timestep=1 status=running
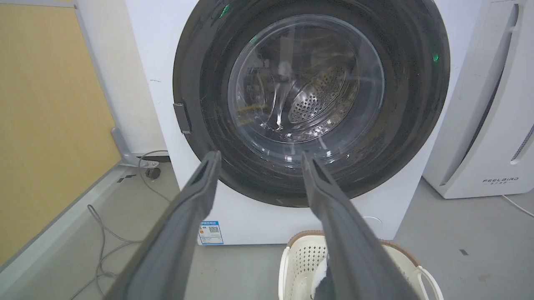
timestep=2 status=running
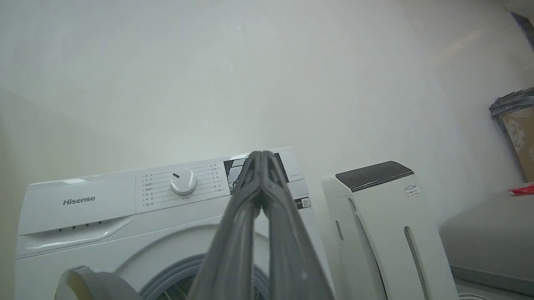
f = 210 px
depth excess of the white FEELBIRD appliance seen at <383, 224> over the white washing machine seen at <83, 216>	36.3 cm
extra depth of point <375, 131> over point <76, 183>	82.0 cm
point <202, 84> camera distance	108.4 cm
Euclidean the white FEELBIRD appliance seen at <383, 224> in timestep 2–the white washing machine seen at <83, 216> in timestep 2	88.3 cm
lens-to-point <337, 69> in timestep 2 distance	127.1 cm
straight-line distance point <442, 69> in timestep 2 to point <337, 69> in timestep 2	86.2 cm
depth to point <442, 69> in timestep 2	142.9 cm
